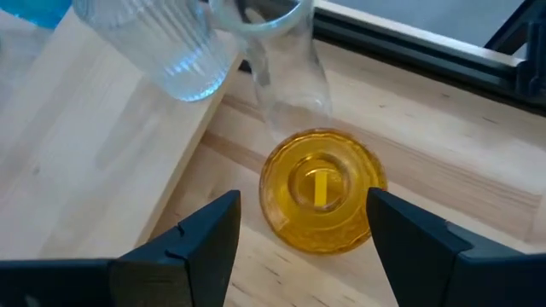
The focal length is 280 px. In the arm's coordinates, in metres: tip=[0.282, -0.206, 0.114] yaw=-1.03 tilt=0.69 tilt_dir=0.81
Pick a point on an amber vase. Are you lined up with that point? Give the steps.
Amber vase: at (322, 188)
Where the gripper would land if lowered vertically: (313, 209)
Error right in the image ~ 0.004 m
Error up in the image ~ 0.011 m
Image right, in the arm's axes = (cos(yaw), sin(yaw)) = (cos(-1.03), sin(-1.03)) = (0.515, -0.857)
Image up, in the arm's axes = (-sin(yaw), cos(yaw)) = (0.857, 0.515)
Move = error right * image right + error up * image up = 0.004 * (0.515, -0.857) + 0.011 * (0.857, 0.515) = (0.011, 0.002) m
Goal = tip + move = (0.282, -0.206) + (0.011, 0.002) = (0.293, -0.204) m
Distance to move = sqrt(0.011**2 + 0.002**2) = 0.011 m
Lined up (within 0.02 m)? 0.011 < 0.02, so yes
